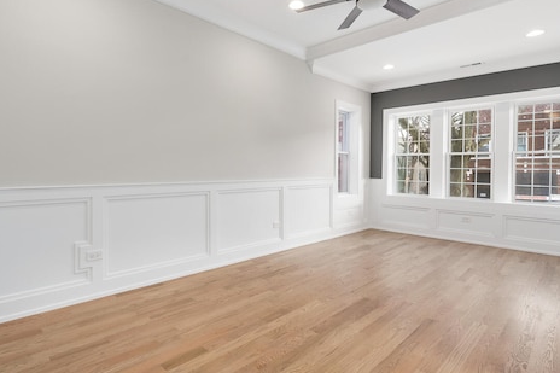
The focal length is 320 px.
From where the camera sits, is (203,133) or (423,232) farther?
(423,232)

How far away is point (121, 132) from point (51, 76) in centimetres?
70

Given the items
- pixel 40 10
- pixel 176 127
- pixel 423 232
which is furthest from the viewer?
pixel 423 232

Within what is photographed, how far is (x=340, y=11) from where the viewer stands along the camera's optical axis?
3666 mm

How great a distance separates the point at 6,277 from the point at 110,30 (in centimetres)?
226

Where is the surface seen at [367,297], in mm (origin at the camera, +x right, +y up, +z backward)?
(787, -1022, -3053)

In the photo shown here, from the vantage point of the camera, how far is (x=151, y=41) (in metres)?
3.02

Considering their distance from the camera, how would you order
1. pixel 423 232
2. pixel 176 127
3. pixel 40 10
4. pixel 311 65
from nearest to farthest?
pixel 40 10
pixel 176 127
pixel 311 65
pixel 423 232

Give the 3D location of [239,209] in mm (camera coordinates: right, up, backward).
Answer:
(-537, -290, -4008)

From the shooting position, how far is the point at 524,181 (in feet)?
17.5

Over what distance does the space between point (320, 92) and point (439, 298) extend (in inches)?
137

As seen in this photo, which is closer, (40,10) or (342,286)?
(40,10)

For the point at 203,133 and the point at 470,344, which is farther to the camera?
the point at 203,133

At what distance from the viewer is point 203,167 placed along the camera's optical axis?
355 cm

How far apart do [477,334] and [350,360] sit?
1071 millimetres

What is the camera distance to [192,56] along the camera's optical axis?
3372 mm

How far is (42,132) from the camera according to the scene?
2.37 metres

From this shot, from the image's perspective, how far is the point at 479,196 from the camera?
5.67 m

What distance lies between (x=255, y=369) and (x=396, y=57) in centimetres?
466

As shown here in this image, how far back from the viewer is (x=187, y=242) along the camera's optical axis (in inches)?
136

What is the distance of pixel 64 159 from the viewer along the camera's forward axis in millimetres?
2503

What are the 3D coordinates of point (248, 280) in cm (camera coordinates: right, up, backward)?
(-36, -100, -337)

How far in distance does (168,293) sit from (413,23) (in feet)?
13.2
